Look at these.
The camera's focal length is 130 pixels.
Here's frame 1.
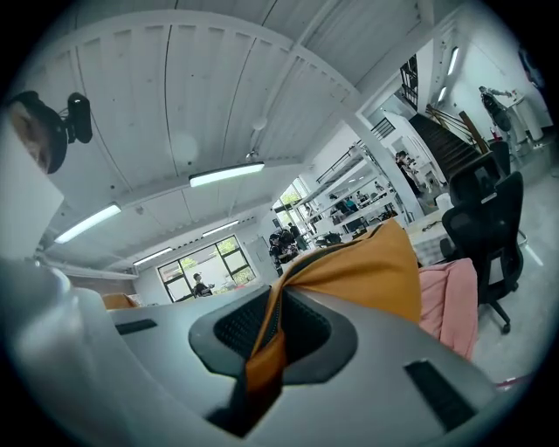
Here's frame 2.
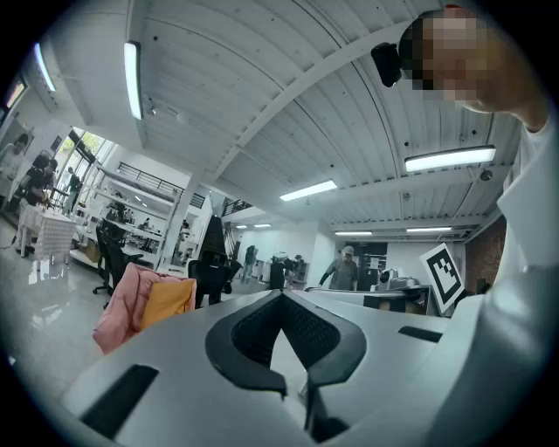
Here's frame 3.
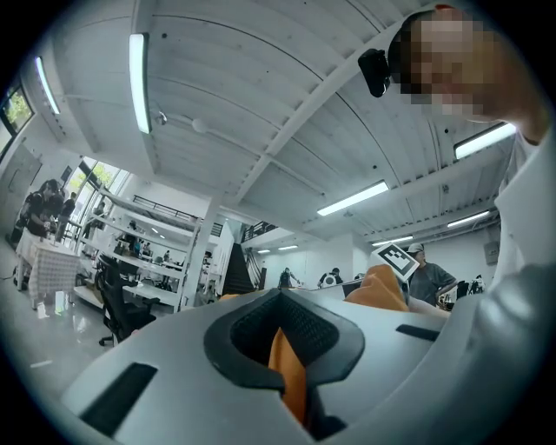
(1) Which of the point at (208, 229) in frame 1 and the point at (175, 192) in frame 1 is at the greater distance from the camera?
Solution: the point at (208, 229) in frame 1
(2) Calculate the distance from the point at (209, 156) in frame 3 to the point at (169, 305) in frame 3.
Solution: 7.6 ft
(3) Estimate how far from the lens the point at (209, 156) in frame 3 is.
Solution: 5.9 ft
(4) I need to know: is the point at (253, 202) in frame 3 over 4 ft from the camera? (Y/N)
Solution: Y
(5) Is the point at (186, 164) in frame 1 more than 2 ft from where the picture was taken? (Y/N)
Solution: Y
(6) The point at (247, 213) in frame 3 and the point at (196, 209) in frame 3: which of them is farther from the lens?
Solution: the point at (196, 209) in frame 3
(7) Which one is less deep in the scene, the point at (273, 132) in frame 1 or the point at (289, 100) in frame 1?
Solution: the point at (289, 100) in frame 1
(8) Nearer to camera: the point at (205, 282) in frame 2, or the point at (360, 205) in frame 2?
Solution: the point at (205, 282) in frame 2
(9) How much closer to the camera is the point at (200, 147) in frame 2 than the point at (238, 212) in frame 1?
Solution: 5.7 ft
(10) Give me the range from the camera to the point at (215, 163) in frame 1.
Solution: 5.9 ft
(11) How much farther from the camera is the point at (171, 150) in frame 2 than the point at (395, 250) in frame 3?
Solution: 6.4 ft
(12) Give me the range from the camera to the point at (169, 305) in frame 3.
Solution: 4.6 ft
